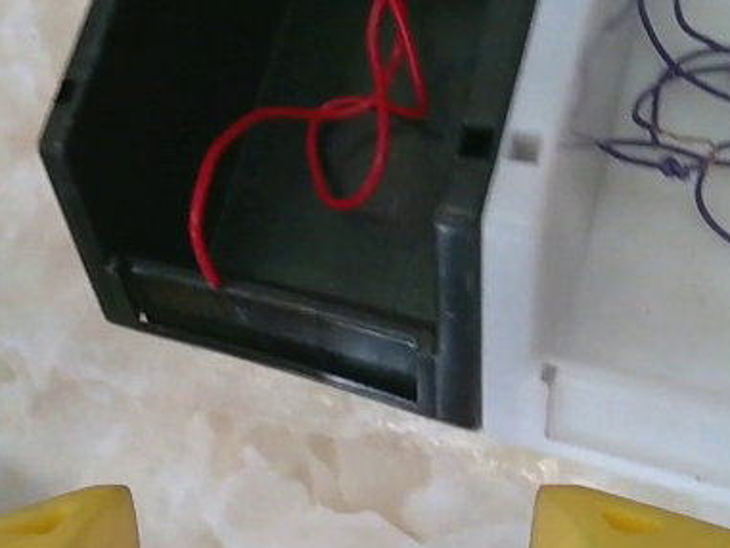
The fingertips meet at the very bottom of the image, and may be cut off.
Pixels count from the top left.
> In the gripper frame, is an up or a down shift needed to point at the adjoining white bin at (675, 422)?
down
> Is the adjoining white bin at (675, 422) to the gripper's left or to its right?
right
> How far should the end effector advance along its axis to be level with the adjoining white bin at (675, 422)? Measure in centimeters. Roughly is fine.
6 centimeters
